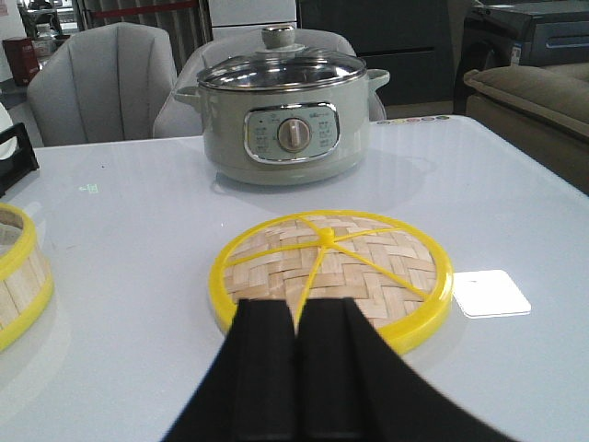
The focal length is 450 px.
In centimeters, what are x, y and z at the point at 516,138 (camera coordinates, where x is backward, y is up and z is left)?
(-140.5, 22.1, -69.3)

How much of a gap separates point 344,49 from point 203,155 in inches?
17.02

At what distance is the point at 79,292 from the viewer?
0.440 meters

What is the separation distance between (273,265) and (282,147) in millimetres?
208

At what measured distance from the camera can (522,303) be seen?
386mm

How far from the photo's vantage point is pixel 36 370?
13.88 inches

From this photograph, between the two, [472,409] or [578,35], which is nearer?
[472,409]

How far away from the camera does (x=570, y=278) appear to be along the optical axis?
0.411 meters

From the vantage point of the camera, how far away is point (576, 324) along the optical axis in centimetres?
35.9

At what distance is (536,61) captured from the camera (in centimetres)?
172.3

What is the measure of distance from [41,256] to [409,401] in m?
0.447

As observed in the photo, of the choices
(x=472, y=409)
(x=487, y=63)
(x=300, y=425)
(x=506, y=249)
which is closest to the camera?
(x=300, y=425)

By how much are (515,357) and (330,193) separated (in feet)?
1.044

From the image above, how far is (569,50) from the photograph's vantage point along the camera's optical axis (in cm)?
170.6

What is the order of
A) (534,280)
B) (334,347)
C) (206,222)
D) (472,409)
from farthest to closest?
(206,222) → (534,280) → (472,409) → (334,347)

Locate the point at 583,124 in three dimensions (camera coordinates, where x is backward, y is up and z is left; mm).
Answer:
(-1114, 209, -713)

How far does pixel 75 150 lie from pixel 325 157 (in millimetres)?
504

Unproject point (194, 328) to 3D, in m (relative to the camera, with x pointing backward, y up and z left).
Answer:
(-0.384, -0.099, 0.082)

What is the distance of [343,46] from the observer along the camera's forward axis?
1002 millimetres

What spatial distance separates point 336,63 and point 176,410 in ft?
1.564

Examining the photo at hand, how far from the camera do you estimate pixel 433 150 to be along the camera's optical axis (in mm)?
722

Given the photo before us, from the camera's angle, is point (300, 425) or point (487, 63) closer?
point (300, 425)
